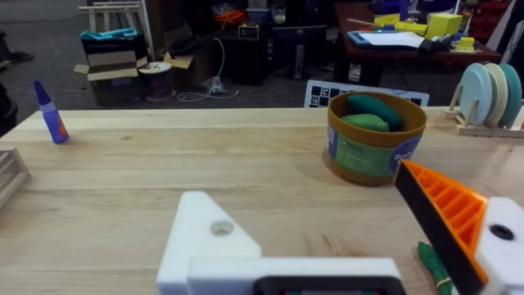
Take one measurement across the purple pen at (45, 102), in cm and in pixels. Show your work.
Physical size ≈ 11.7 cm
Endpoints: (36, 80), (62, 142)
Size in the image = √((62 − 36)² + (142 − 80)²) = 67 px
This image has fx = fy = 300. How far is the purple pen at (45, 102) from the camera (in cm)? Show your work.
Depth = focal length × physical size / size in the image = 300 × 11.7 / 67 = 52.4 cm
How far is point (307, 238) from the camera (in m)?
0.369
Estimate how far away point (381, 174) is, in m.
0.429
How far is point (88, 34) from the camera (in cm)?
329.2
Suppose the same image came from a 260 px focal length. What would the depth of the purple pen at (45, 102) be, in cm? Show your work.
Depth = focal length × physical size / size in the image = 260 × 11.7 / 67 = 45.4 cm
